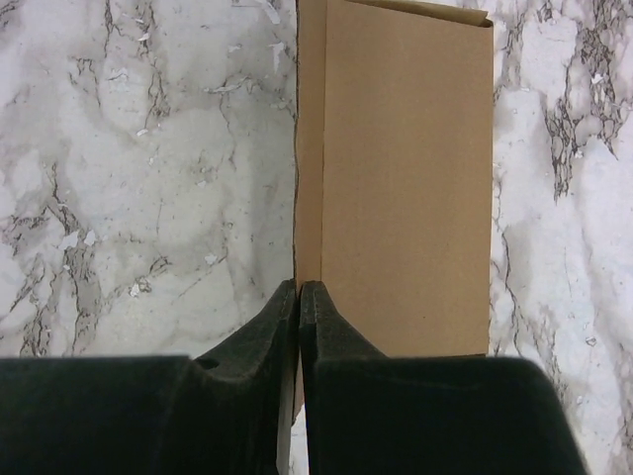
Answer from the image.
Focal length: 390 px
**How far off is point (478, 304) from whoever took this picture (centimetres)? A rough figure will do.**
Roughly 20 centimetres.

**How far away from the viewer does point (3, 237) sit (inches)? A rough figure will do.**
Point (3, 237) sits about 8 inches away.

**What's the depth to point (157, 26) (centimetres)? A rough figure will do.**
22 centimetres.

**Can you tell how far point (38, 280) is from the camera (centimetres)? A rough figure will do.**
It's roughly 21 centimetres from the lens.

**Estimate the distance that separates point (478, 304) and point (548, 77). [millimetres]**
~174 millimetres

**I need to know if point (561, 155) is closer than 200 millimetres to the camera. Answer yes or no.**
no

